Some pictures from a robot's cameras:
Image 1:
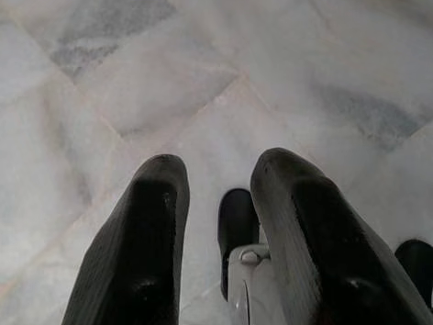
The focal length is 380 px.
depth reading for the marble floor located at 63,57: 70 cm
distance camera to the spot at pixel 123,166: 68 cm
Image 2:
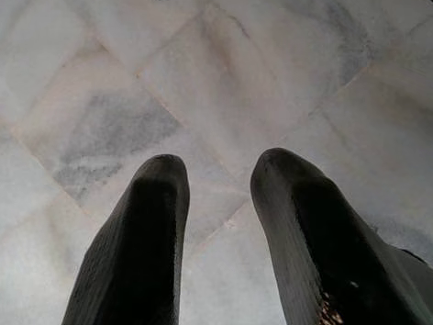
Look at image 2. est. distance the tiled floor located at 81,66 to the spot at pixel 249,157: 37 cm
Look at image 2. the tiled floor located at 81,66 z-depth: 70 cm
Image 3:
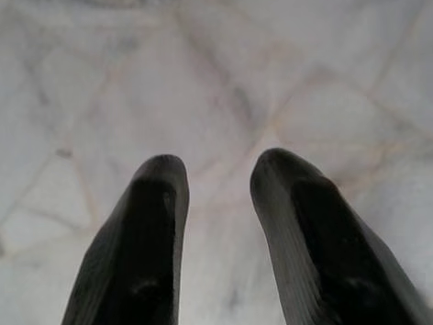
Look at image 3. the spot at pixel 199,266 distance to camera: 67 cm
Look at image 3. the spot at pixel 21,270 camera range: 70 cm
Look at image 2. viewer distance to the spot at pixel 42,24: 71 cm
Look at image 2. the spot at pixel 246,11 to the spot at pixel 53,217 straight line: 53 cm
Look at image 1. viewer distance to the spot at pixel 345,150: 68 cm
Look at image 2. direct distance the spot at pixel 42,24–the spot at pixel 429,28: 72 cm
